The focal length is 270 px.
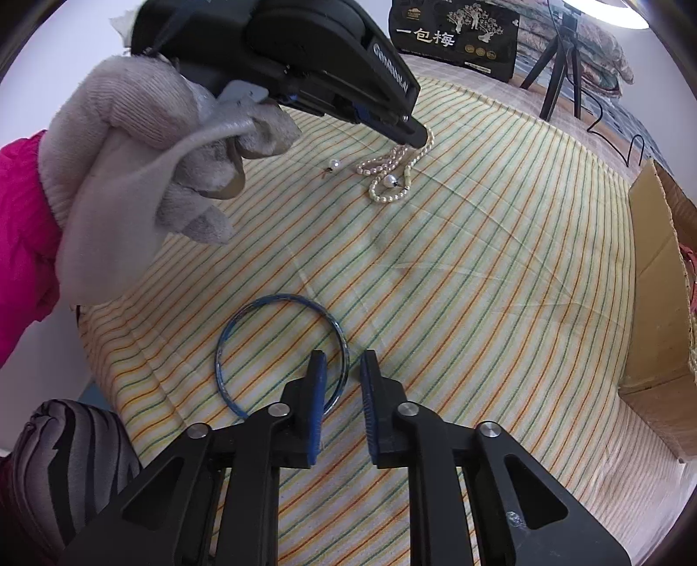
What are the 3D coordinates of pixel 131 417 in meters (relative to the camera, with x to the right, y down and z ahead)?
(-0.121, 0.074, 0.105)

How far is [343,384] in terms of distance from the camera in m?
0.117

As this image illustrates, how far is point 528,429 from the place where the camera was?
0.308ft

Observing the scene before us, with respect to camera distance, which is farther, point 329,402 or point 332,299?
point 332,299

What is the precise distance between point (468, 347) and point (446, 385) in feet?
0.070

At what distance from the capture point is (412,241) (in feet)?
0.482

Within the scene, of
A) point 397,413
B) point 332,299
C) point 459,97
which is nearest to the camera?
point 397,413

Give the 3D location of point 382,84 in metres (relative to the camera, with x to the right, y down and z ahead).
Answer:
(0.016, -0.081, 0.082)

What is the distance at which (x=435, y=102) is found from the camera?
0.742ft

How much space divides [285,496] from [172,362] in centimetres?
9.5

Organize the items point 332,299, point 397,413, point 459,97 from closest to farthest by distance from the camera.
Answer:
1. point 397,413
2. point 332,299
3. point 459,97

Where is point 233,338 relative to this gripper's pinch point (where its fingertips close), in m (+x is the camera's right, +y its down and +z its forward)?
(-0.059, -0.011, 0.003)

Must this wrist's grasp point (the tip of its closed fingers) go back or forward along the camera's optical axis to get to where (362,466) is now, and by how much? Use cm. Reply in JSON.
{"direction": "back", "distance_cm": 3.1}

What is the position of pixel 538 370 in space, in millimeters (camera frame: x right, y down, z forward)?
(100, 41, 106)

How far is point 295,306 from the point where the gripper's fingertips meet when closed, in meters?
0.038

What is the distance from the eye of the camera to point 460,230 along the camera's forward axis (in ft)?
0.480

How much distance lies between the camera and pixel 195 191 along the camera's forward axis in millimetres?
94

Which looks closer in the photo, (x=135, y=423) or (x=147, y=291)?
(x=135, y=423)

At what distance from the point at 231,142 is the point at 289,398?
0.102 m

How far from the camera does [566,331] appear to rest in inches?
4.40

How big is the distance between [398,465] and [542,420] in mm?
88

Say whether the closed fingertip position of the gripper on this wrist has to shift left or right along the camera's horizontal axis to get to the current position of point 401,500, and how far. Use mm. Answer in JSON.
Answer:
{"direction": "right", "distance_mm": 25}

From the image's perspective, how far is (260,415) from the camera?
74mm

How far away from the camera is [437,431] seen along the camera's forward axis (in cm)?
6.7

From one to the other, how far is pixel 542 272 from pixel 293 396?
15.1cm

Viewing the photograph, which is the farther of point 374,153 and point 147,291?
point 374,153

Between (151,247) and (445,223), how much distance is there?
156mm
